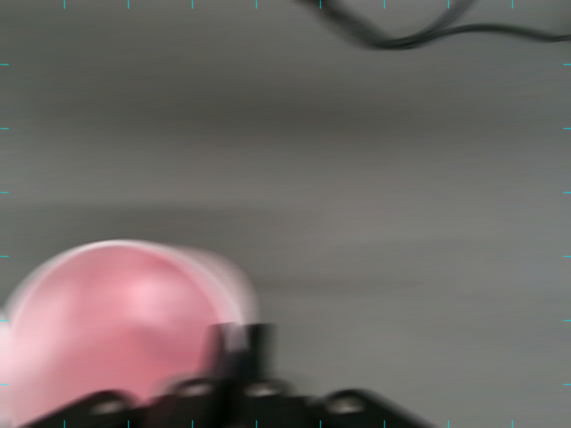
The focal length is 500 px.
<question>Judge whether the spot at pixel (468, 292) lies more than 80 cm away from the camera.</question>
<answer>no</answer>
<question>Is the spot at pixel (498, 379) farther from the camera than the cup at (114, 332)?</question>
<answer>yes</answer>
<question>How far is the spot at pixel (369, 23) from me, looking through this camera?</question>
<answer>33.2 cm</answer>
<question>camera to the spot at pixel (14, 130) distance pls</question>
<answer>32.9 cm</answer>
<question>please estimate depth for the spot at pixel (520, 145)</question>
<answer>34.8 cm</answer>
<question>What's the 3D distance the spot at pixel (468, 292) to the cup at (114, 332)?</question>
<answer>25.5 cm</answer>
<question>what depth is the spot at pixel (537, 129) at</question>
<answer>34.7 cm</answer>
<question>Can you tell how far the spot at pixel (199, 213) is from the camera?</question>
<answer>34.2 cm</answer>
